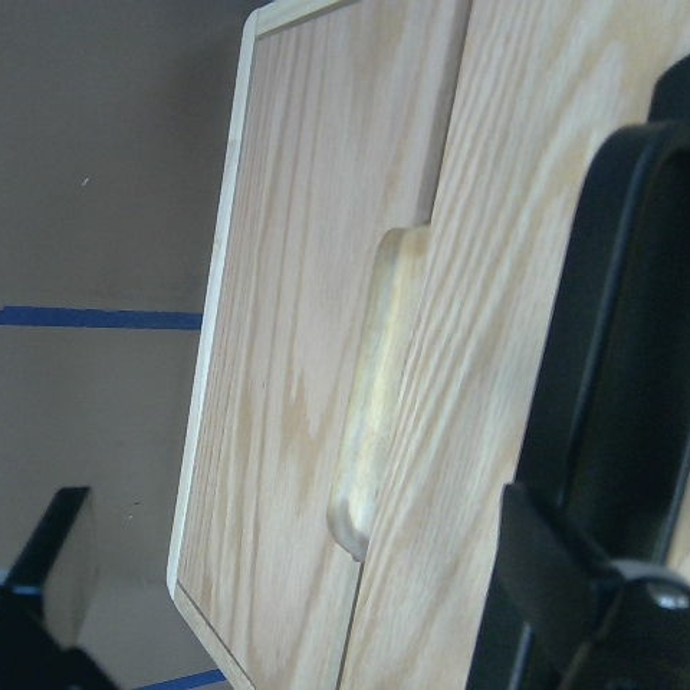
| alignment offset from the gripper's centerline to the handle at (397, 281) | right by 41 mm / up by 42 mm |
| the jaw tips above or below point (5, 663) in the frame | above |
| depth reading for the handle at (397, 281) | 244 mm |
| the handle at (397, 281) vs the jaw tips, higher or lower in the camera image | higher |
